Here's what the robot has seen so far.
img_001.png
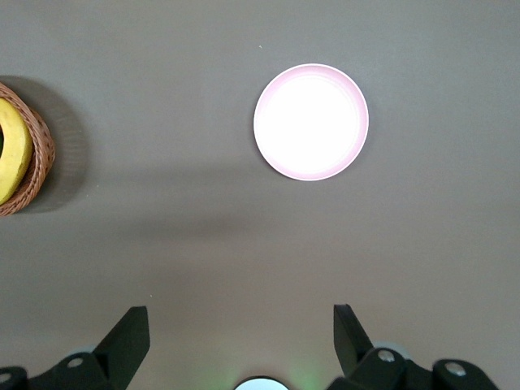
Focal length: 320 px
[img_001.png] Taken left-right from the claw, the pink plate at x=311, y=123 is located 10.2 cm to the right.
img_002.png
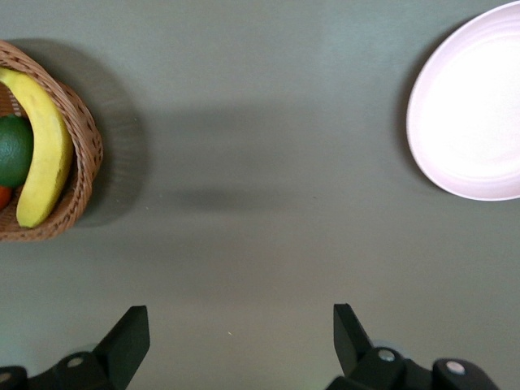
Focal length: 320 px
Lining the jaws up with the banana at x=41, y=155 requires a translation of 24.7 cm to the left and 8.4 cm up.
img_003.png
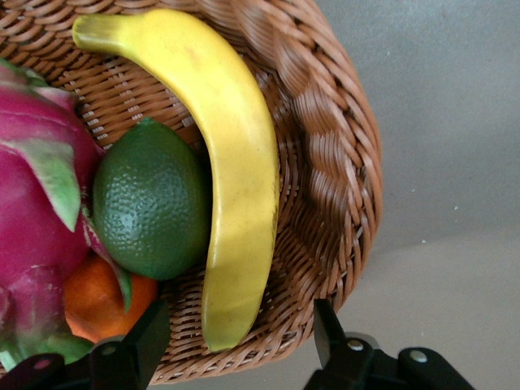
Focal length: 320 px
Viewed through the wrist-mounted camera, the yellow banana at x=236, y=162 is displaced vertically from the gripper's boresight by 7.7 cm up.
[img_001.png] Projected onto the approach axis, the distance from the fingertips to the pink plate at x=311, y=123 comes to 41.1 cm.
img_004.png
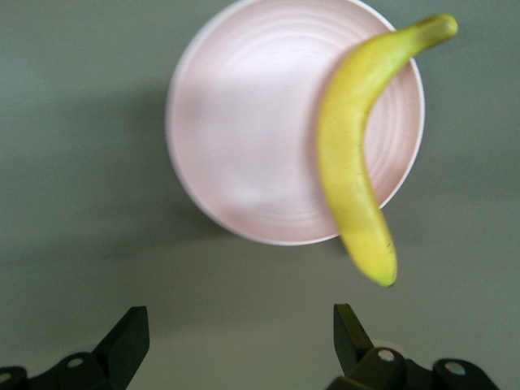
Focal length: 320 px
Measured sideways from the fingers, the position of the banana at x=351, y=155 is 7.9 cm to the right.
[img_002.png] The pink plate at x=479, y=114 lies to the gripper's right.
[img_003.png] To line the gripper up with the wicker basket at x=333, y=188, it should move 4.6 cm to the right and 6.4 cm up.
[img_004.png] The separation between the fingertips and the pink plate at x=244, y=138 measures 14.9 cm.
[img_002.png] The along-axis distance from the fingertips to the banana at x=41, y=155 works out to 21.6 cm.
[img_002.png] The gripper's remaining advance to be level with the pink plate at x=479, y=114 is 18.8 cm.
